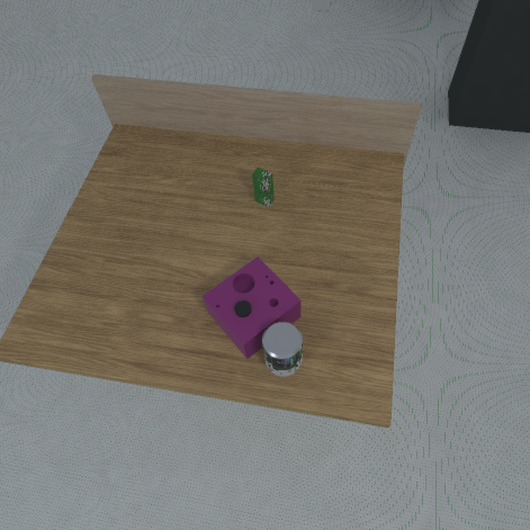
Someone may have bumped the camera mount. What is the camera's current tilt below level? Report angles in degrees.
58
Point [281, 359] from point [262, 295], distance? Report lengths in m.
0.150
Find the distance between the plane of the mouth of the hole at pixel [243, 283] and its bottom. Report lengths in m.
0.023
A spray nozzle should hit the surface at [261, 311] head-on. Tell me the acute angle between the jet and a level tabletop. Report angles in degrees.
90
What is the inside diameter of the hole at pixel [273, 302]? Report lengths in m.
0.019
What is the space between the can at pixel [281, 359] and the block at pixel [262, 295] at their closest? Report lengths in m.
0.011
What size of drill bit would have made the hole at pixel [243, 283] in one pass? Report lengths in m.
0.047
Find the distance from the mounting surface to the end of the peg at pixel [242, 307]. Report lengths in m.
0.008
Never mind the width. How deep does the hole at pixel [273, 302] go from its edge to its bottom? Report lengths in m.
0.017
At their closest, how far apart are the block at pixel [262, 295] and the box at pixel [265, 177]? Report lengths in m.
0.196
